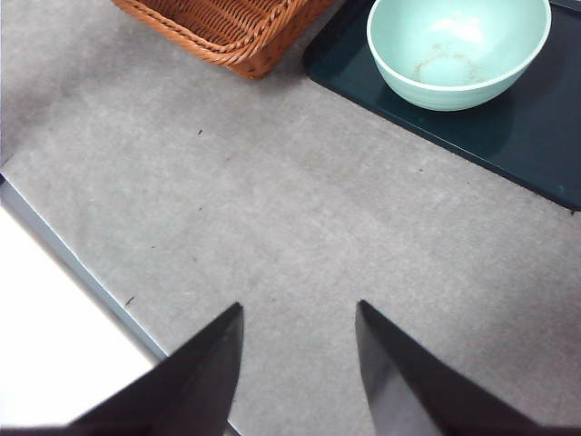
sideways and up-down end effector shift to the dark teal tray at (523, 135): Right by 17 cm and up by 2 cm
the bowl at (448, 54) distance from fingertips: 30 cm
forward gap from the jaw tips along the gripper's pointing direction to the dark teal tray: 20 cm
